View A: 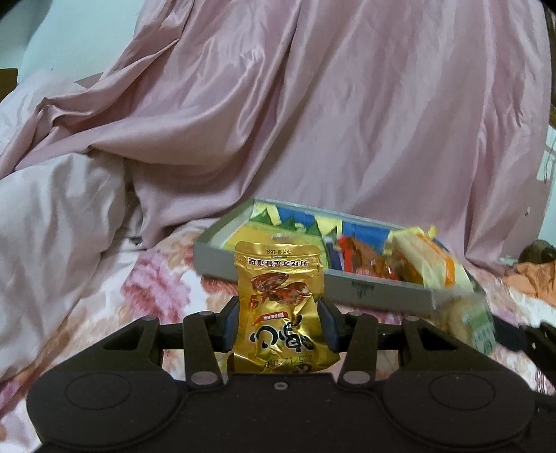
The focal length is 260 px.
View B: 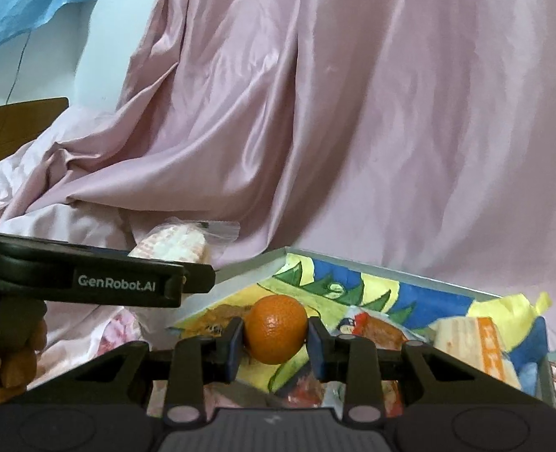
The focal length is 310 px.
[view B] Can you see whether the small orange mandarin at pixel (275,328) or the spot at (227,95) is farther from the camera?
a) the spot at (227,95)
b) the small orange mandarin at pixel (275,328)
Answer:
a
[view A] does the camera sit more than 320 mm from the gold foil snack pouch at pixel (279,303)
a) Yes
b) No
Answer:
b
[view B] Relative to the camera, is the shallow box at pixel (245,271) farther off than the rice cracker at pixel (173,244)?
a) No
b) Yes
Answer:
b
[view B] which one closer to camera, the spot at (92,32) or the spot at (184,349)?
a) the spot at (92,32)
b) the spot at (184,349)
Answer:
b
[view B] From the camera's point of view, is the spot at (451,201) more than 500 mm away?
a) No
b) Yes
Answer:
a
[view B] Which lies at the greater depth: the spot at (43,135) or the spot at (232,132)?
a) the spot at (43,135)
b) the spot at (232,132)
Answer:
a
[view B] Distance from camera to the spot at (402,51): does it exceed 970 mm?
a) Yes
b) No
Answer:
b
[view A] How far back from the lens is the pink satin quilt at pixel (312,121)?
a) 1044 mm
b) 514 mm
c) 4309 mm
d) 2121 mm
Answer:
b
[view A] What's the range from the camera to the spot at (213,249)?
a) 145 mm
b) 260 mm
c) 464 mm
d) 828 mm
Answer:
b
